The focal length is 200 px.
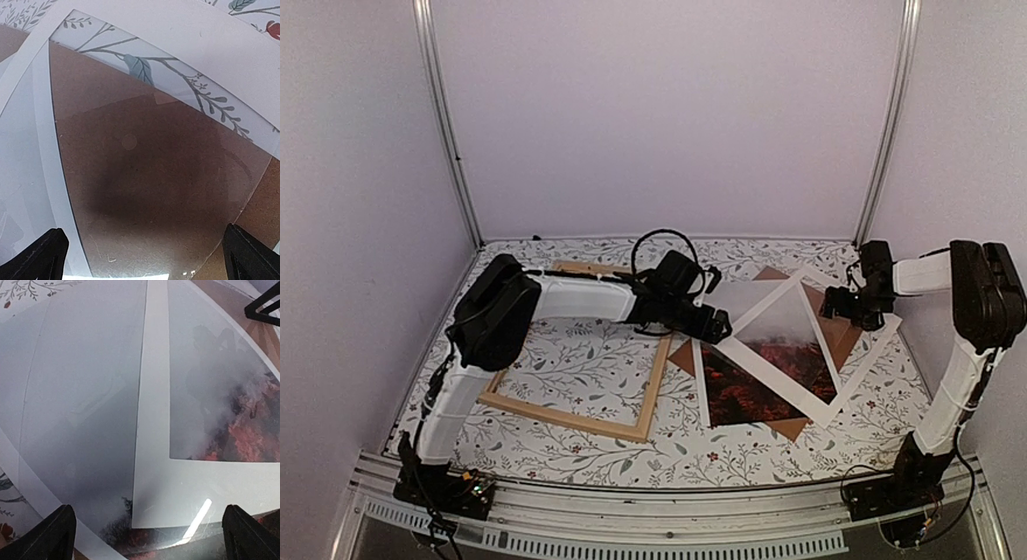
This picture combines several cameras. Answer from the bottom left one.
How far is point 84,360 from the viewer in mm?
146

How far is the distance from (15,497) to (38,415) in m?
0.058

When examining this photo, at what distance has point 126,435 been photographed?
13.8 centimetres

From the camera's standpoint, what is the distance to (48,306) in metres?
0.151

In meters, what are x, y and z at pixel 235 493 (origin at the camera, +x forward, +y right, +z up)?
(0.149, 0.081, -0.063)

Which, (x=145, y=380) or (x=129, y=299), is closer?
(x=145, y=380)

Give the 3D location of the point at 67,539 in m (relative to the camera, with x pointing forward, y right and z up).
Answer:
(0.084, -0.037, -0.060)

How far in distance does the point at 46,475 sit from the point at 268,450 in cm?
20.4

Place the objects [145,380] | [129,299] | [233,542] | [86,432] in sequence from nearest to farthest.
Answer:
[233,542] < [86,432] < [145,380] < [129,299]

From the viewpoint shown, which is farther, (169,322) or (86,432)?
(169,322)

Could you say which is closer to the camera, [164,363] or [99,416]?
[99,416]

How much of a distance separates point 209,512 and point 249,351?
7.74 inches

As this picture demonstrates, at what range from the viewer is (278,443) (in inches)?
7.28

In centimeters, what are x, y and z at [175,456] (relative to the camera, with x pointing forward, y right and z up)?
(14.4, 2.6, -2.7)

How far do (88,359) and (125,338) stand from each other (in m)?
0.040

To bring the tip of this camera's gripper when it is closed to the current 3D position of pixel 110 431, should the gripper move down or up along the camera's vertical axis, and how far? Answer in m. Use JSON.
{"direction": "up", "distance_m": 0.042}

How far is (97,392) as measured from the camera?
0.464 ft

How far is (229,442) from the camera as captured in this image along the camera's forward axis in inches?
6.37

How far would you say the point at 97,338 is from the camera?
0.155 m

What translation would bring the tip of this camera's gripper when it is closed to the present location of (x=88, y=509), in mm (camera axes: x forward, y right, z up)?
(22, -38, -7)

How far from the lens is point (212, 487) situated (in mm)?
145

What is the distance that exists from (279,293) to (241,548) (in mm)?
246

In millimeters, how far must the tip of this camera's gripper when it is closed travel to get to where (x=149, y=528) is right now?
37

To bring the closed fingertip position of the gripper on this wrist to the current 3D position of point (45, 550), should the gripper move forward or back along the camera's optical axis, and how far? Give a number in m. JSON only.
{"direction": "back", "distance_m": 0.031}

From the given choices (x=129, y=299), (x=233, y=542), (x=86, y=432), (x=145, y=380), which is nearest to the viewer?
(x=233, y=542)

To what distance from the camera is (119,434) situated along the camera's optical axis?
137 mm

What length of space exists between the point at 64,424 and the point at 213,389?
0.131 meters
